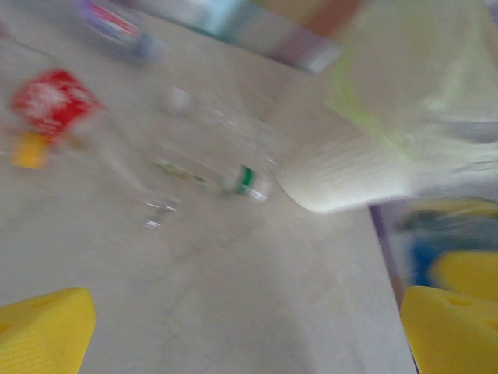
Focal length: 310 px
To slide the green-banded bottle at (247, 181) until it touches the red-label bottle at (50, 105), which way, right or left, must the green-banded bottle at (247, 181) be pushed as seen in the image?
left
Which is safer from a crop that removes the top part of the photo, the red-label bottle at (50, 105) or the green-banded bottle at (247, 181)?
the green-banded bottle
If this photo were mirrored top-to-bottom, would the green-banded bottle at (247, 181) appear on the left or right of the red-label bottle at (50, 105)?
right
